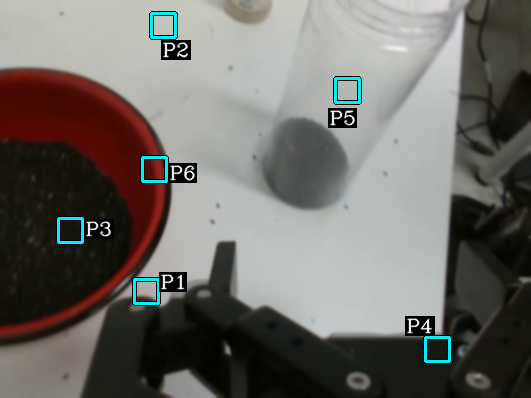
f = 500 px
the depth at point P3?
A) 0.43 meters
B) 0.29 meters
B
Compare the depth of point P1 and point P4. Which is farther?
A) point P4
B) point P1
B
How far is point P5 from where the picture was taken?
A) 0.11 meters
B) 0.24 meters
B
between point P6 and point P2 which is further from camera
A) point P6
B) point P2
B
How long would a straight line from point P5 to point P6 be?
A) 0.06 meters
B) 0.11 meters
B
